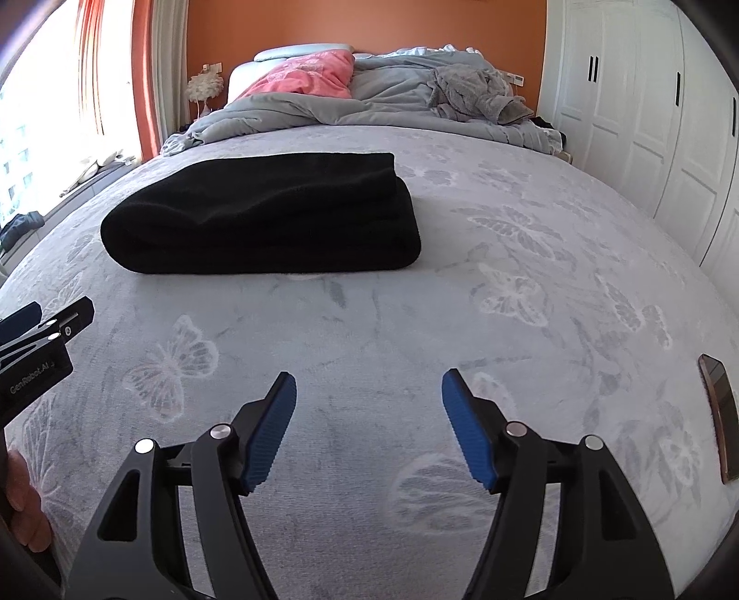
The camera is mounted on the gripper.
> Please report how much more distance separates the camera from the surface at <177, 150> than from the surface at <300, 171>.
about 40.9 centimeters
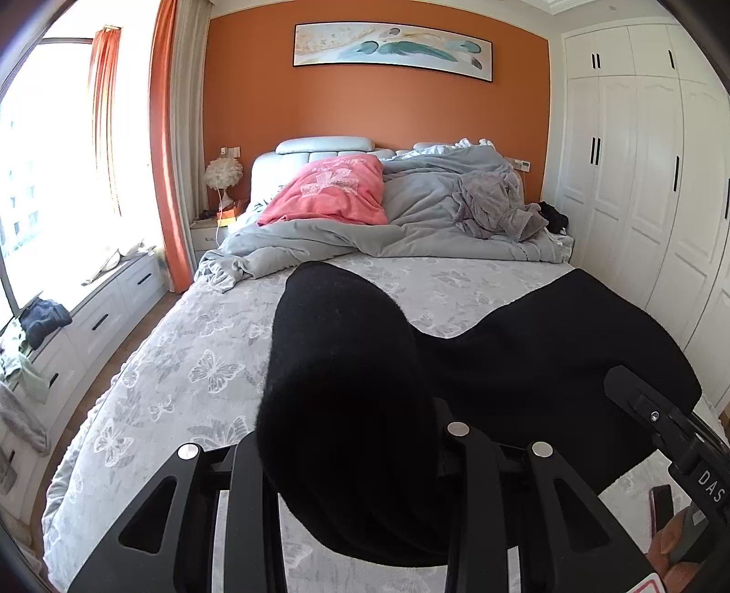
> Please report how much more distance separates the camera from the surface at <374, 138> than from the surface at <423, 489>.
about 164.8 centimeters
